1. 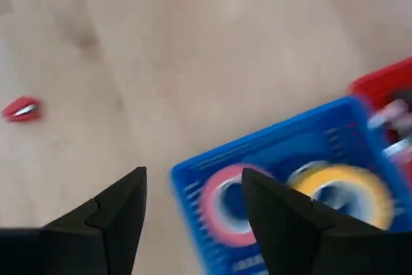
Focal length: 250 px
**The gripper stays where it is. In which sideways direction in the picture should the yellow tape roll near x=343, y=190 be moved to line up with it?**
Left.

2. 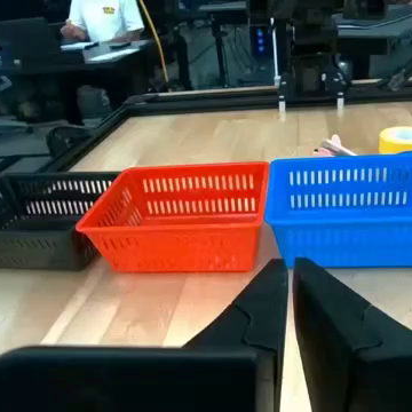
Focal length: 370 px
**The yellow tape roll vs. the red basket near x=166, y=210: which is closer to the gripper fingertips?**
The red basket.

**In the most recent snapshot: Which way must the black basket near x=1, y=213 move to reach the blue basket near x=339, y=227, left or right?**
Right.

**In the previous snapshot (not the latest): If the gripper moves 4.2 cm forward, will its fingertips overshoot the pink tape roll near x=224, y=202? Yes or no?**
No.

